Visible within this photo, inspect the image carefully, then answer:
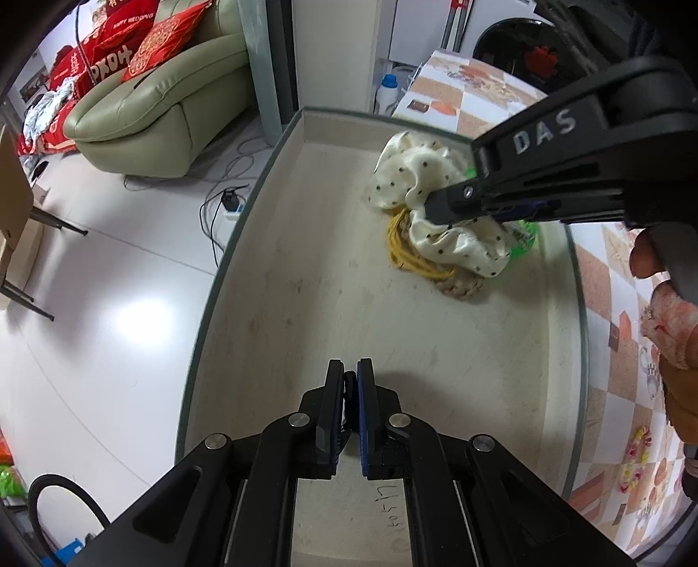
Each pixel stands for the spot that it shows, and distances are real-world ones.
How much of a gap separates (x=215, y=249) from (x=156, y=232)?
0.30 meters

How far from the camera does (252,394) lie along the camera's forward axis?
129 millimetres

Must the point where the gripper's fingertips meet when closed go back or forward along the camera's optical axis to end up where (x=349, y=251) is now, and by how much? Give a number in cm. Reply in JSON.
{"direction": "forward", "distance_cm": 2.8}

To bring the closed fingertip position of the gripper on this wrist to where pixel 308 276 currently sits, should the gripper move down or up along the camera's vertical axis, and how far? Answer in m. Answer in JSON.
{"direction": "up", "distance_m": 0.047}

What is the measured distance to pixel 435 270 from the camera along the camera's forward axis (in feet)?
0.48

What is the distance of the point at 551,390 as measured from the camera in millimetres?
136

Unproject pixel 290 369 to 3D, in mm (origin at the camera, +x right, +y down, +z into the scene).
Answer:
(-32, 37, 134)

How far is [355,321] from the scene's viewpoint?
0.474 ft

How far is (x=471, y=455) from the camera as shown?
6.2 cm

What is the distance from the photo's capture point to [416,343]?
0.467ft

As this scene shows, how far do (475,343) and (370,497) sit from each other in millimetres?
104

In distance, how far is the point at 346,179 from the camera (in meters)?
0.18

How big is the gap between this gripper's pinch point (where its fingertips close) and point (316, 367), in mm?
19

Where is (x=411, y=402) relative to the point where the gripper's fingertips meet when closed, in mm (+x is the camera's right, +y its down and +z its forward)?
(31, 20, 1)

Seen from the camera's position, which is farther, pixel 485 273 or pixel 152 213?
pixel 152 213

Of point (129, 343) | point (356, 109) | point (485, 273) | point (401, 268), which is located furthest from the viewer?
point (356, 109)

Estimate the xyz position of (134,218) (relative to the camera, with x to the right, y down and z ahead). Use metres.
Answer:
(-0.899, -0.328, 0.806)

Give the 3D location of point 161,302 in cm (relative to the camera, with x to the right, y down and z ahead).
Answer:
(-61.8, 1.5, 71.2)

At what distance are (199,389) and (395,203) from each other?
0.474ft

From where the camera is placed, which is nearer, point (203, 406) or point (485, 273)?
point (203, 406)

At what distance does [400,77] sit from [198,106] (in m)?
0.79

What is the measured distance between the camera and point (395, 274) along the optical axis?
0.508 feet

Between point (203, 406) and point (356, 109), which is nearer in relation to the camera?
point (203, 406)

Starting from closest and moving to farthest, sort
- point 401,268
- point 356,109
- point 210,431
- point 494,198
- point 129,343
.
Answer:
1. point 494,198
2. point 210,431
3. point 401,268
4. point 129,343
5. point 356,109

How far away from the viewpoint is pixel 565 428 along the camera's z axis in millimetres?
113

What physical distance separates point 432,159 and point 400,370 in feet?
0.37

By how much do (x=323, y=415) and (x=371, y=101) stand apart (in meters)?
1.01
